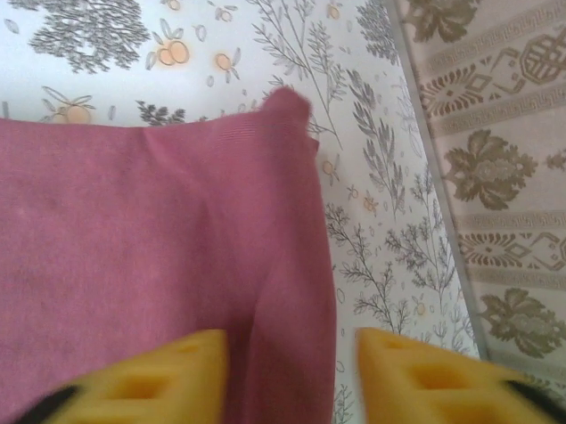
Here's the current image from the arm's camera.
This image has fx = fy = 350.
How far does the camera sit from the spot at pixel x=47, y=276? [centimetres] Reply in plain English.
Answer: The spot at pixel x=47, y=276 is at a depth of 12.8 centimetres.
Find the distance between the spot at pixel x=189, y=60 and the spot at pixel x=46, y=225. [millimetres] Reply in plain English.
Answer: distance from the spot at pixel x=189, y=60 to the spot at pixel x=46, y=225 is roughly 106 millimetres
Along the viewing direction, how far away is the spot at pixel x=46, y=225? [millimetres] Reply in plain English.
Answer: The spot at pixel x=46, y=225 appears at a camera distance of 131 millimetres.
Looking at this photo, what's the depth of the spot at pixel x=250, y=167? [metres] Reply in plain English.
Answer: The spot at pixel x=250, y=167 is at a depth of 0.145 metres.
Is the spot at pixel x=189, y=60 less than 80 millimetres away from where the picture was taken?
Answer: nope
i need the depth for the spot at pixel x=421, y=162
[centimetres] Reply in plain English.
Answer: From the viewpoint of this photo, the spot at pixel x=421, y=162 is 27.5 centimetres away.
